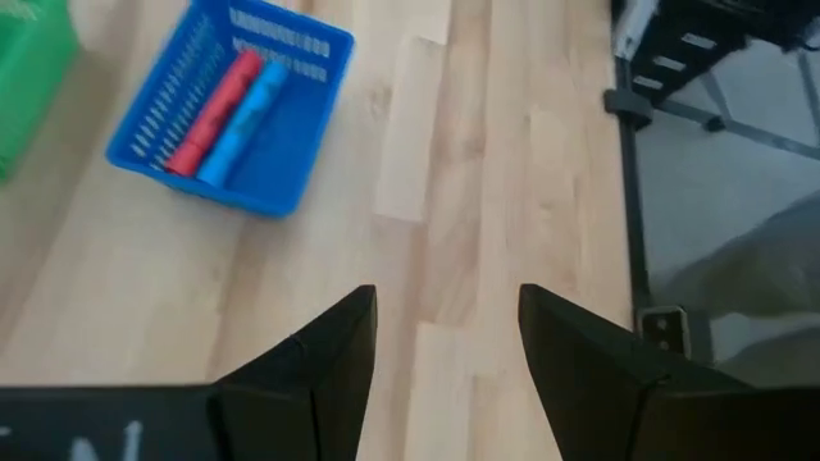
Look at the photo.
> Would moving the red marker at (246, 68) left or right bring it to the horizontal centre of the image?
right
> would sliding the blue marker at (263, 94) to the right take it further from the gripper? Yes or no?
no
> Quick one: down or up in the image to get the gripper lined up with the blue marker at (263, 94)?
up
